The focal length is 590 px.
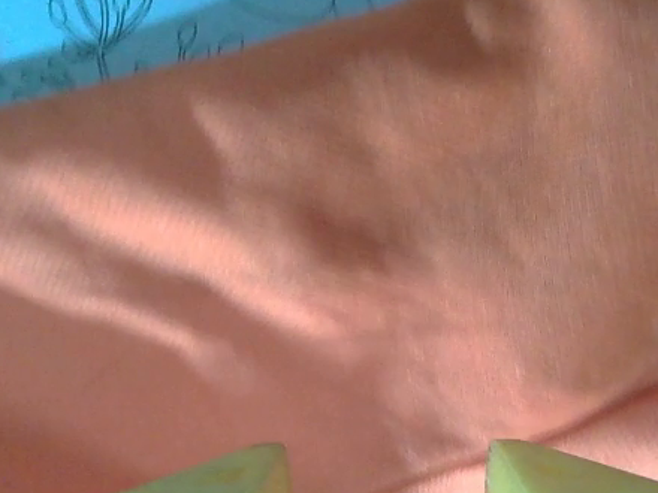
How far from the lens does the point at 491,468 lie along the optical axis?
87mm

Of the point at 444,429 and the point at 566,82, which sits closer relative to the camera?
the point at 566,82

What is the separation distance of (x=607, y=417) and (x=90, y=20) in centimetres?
13.6

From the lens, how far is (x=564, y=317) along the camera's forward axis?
0.337ft

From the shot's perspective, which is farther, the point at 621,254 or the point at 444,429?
the point at 444,429

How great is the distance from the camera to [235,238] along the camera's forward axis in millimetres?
111

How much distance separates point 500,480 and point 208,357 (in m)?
0.071

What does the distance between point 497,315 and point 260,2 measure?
79 millimetres

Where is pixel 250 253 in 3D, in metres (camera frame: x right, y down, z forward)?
(-0.015, 0.001, 0.112)

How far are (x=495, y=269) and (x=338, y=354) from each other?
39 mm

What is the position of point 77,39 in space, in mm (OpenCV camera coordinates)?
(-55, -45, 132)

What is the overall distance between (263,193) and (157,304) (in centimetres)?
3.8

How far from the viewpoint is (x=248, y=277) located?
0.116 metres

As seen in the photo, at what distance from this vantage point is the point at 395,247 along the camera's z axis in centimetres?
10.9

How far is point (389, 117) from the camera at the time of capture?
10.0 cm

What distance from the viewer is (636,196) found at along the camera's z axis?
0.095 m

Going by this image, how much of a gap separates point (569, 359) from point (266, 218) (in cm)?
6.2

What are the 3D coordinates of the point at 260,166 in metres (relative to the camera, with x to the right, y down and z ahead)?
(-0.012, -0.014, 0.106)

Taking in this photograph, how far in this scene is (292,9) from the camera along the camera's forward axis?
0.120 metres

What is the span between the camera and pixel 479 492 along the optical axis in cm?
12.6

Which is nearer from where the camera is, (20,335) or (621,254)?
(621,254)
